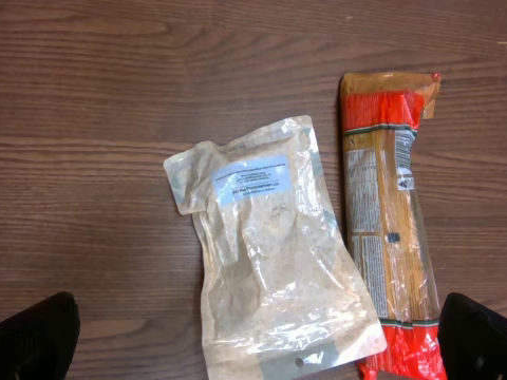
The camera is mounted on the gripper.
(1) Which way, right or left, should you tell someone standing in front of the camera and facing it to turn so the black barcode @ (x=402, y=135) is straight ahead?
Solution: left
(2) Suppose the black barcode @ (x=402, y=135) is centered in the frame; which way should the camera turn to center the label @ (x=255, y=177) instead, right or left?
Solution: left
